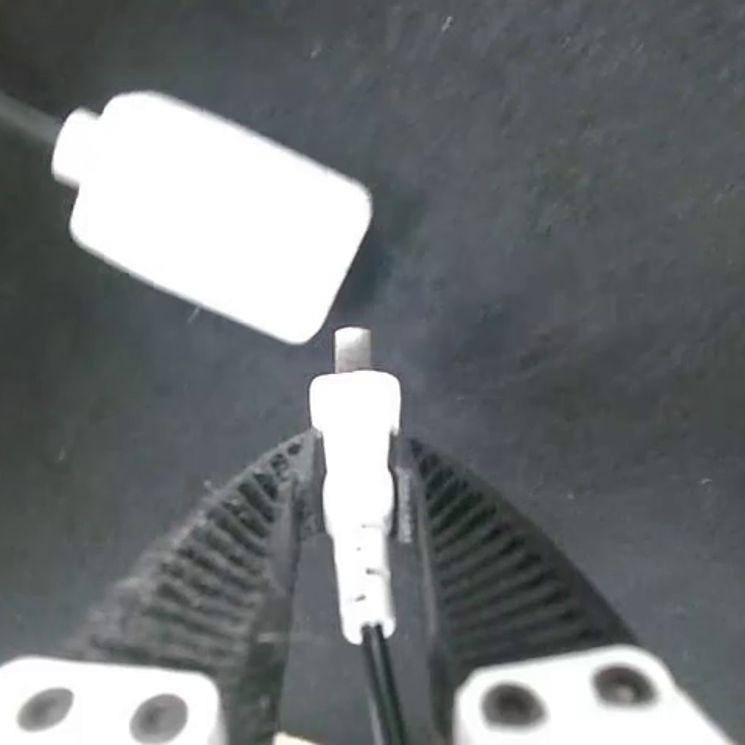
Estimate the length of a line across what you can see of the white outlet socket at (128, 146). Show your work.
Actual size ≈ 3.2 cm
Edges: (84, 247), (153, 92)
Apparent size = √((153 − 84)² + (247 − 92)²) = 170 px
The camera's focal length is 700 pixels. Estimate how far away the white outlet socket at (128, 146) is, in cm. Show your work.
Distance = focal length × actual size ÷ apparent size = 700 × 3.2 ÷ 170 = 13.2 cm
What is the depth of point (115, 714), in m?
0.072
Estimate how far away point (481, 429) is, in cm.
16.2
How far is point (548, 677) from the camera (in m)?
0.076
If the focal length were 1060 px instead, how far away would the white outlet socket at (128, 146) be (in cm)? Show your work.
Distance = focal length × actual size ÷ apparent size = 1060 × 3.2 ÷ 170 = 20.0 cm
